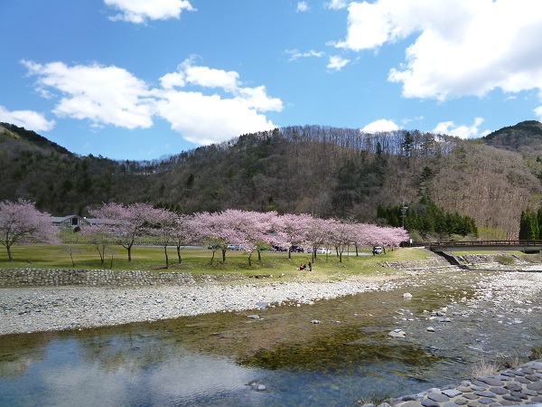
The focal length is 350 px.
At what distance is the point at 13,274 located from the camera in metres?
27.8

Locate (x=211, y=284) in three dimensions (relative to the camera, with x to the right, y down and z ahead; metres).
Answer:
(-5.13, 7.01, 30.56)

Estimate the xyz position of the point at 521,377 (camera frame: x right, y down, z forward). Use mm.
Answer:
(5481, 3802, 7707)

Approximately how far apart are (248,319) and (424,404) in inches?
509

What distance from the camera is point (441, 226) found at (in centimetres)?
7619

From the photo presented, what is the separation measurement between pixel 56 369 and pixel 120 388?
3126 mm

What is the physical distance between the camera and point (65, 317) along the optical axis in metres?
18.6

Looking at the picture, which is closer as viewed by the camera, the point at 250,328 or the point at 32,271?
the point at 250,328

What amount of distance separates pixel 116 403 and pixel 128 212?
31.4 meters

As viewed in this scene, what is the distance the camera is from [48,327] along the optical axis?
55.0 ft

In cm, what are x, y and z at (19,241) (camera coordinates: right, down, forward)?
(-2545, 379, 3566)

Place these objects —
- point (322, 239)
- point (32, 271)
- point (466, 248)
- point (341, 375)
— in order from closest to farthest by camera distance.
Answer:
point (341, 375) < point (32, 271) < point (322, 239) < point (466, 248)

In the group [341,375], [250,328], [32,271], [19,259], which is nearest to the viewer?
[341,375]

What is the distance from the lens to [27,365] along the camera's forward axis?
11977 millimetres

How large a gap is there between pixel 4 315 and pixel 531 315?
28.6 meters

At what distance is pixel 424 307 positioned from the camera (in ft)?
73.5

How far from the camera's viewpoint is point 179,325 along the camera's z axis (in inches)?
691

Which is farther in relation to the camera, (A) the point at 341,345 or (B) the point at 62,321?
(B) the point at 62,321

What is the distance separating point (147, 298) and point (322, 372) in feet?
53.2

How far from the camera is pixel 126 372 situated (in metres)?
11.4

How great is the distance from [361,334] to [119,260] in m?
27.4

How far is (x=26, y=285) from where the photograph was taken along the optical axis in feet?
89.5

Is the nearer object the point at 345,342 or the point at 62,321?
the point at 345,342
